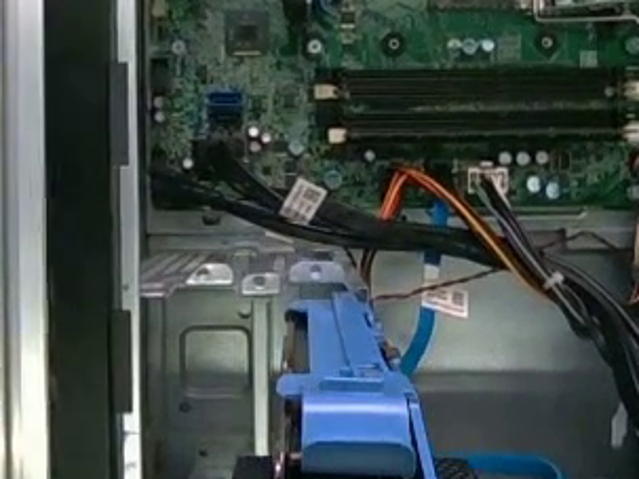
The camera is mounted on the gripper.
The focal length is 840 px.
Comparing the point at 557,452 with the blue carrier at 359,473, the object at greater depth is the point at 557,452.
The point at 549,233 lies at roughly 42.3 centimeters from the camera.
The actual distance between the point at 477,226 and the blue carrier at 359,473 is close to 25.2 centimeters.
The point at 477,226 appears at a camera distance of 36.5 centimeters.
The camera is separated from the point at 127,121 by 25.8 centimeters.
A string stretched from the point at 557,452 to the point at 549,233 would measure 11.7 centimeters.
